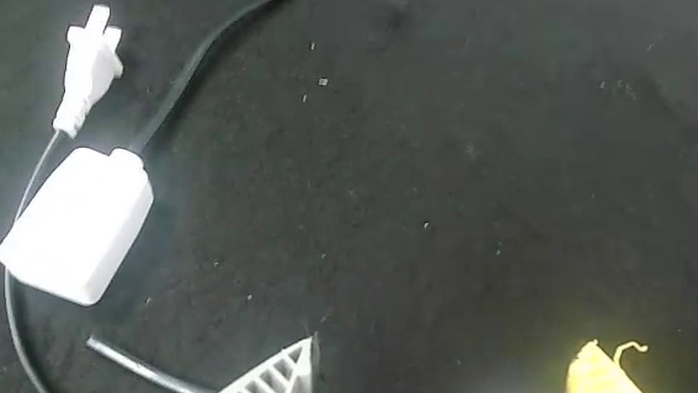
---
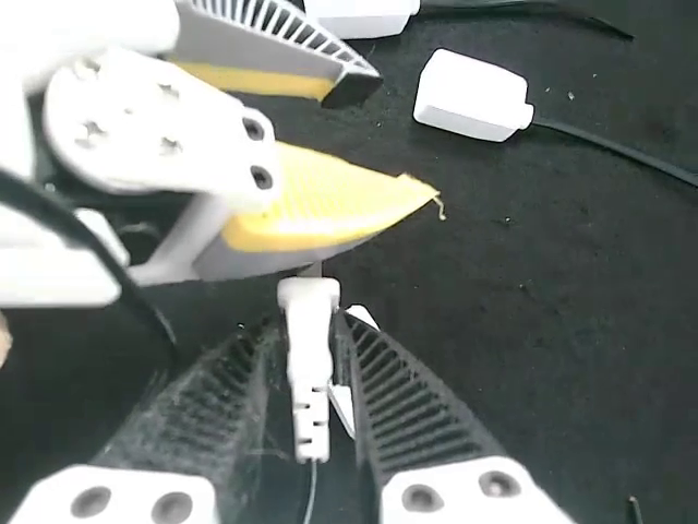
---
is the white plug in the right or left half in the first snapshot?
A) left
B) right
A) left

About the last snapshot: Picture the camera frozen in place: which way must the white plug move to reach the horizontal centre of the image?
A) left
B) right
A) left

